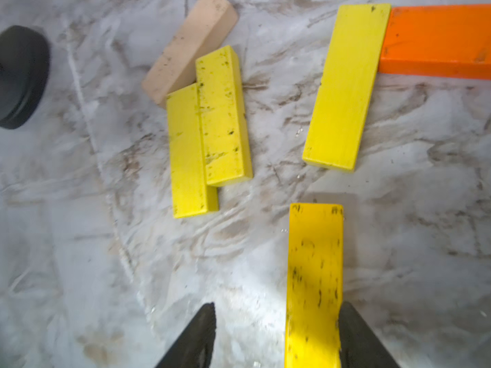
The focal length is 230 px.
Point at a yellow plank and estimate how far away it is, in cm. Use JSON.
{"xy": [341, 87], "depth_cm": 13.1}
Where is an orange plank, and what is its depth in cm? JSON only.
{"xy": [486, 41], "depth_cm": 11.1}
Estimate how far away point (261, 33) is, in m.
0.17
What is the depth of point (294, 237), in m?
0.13
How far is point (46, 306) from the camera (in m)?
0.22
